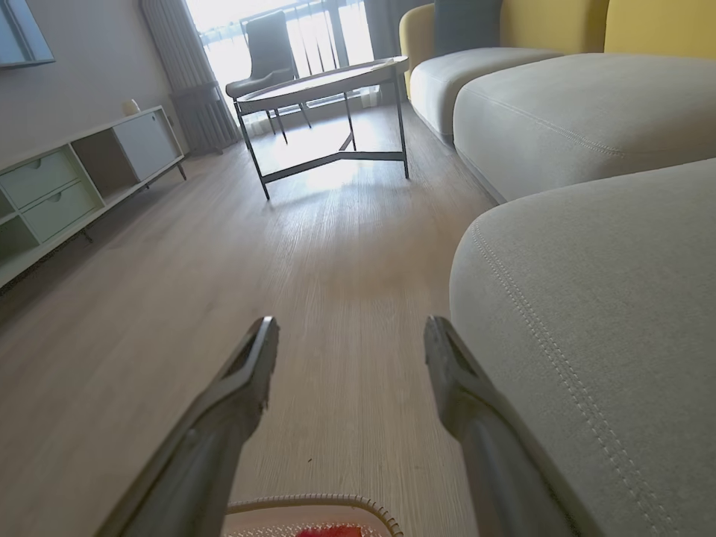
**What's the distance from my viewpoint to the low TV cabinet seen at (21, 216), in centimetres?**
133.4 cm.

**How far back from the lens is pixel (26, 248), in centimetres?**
Depth: 137.8 cm.

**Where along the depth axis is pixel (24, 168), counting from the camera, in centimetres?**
The camera is 138.5 cm from pixel (24, 168).

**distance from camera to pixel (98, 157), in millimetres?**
1778 mm.

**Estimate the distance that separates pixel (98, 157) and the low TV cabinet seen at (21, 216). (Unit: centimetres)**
It's about 57.1 cm.

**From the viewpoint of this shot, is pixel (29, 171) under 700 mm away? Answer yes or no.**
No.

